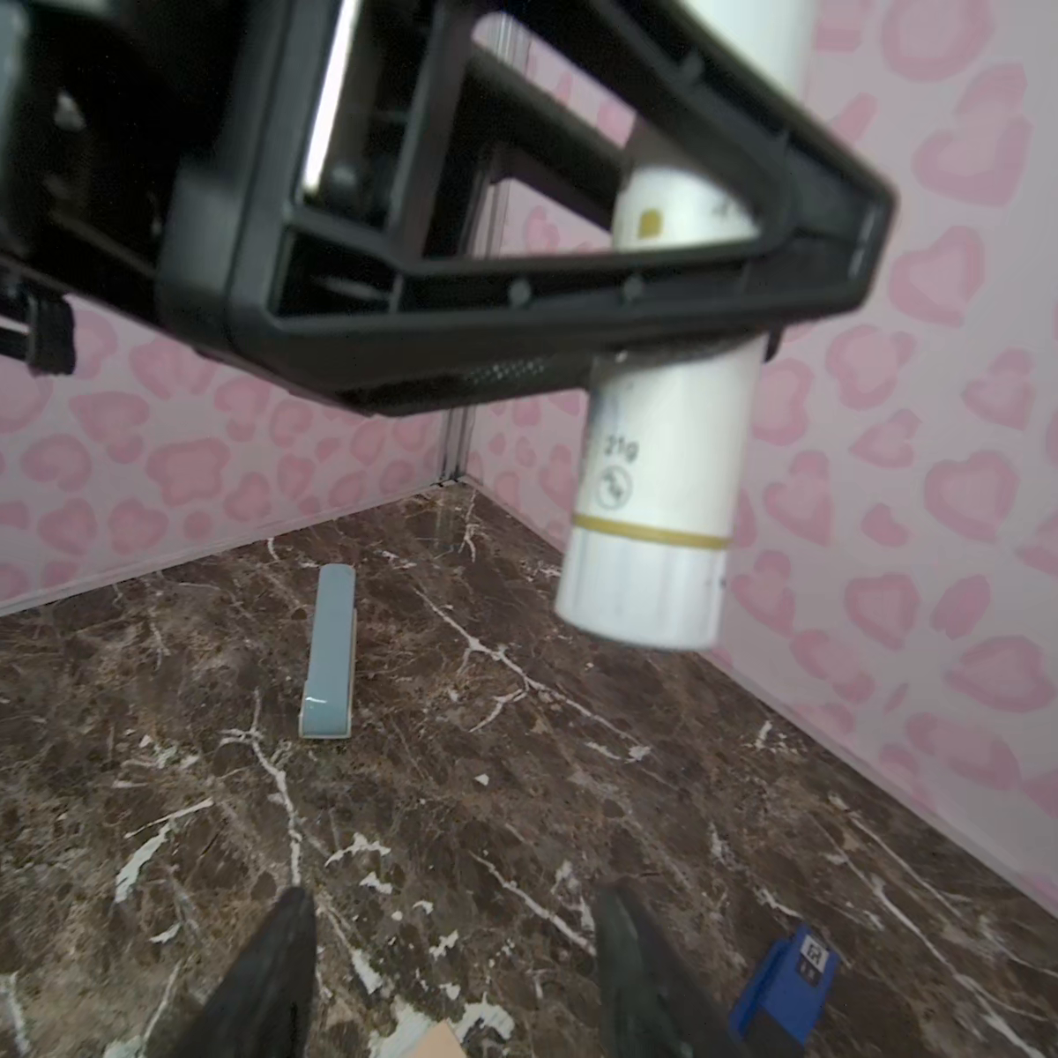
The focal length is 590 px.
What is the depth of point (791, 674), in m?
0.590
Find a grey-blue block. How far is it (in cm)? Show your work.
Location: (331, 659)
Endpoints: (323, 740), (336, 564)
Apparent span = √((336 - 323)² + (740 - 564)²) = 176 px
Physical span ≈ 14.8 cm
Distance from the camera = focal length × physical span / apparent span = 590 × 14.8 / 176 = 49.6 cm
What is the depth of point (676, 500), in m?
0.085
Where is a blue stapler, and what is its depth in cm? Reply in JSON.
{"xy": [790, 984], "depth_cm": 33.4}
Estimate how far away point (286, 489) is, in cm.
77.1
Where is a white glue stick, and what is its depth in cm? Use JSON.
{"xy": [655, 495], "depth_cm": 8.5}
